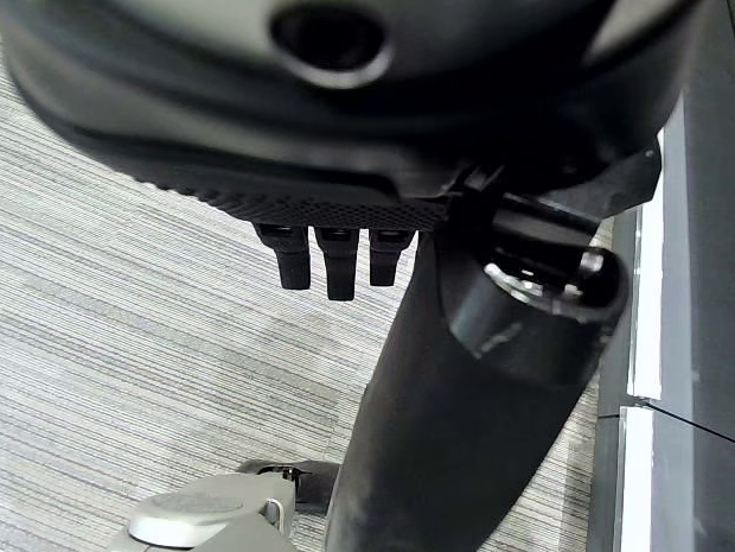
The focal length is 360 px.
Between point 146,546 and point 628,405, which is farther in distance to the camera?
point 628,405

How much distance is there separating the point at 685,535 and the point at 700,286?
40.3 centimetres

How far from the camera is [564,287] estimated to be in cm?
6.2

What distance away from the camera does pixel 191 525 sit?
25.0 centimetres

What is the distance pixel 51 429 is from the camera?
515 mm

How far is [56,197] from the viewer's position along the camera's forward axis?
61.7 centimetres

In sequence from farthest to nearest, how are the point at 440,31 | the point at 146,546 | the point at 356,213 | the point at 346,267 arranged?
the point at 146,546 → the point at 346,267 → the point at 356,213 → the point at 440,31

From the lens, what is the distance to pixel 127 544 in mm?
245

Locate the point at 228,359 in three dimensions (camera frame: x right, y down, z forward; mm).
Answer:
(-223, 134, 584)

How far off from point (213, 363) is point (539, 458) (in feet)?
1.941

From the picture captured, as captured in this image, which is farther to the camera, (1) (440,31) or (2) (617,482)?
(2) (617,482)

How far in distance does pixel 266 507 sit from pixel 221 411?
0.290m

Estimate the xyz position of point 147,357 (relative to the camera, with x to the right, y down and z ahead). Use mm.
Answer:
(-337, 126, 564)

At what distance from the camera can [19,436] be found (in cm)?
50.5

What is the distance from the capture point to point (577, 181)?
6.1 centimetres

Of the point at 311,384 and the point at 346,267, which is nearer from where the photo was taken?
the point at 346,267

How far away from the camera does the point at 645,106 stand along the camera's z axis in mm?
49

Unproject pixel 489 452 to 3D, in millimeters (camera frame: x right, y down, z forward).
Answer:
(23, 33, 65)

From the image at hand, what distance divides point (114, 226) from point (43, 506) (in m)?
0.415

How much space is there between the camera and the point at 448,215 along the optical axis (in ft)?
0.234

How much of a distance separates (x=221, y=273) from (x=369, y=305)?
0.261 m

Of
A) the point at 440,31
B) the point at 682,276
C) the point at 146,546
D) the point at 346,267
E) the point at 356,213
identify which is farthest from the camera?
the point at 682,276

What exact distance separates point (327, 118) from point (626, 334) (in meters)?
0.738
